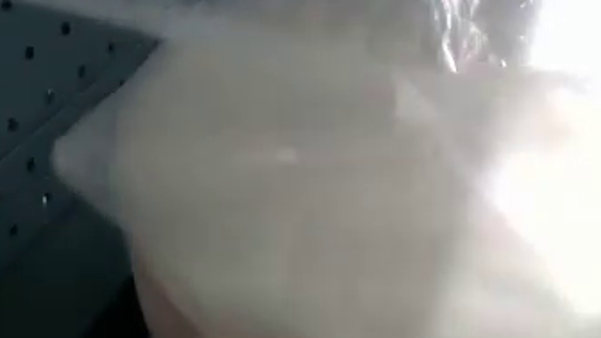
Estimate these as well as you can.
what is distance of pixel (67, 61) to the camera
Report lengths in centimetres.
Around 31.9 centimetres.
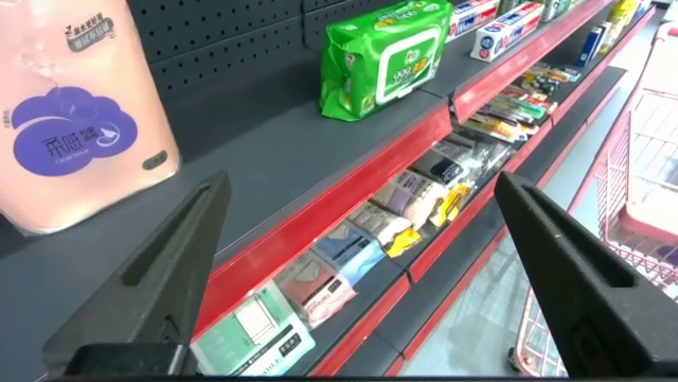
what is distance of the shelf at (244, 159) to the camera
Report lengths in centimetres.
Around 39.5 centimetres.
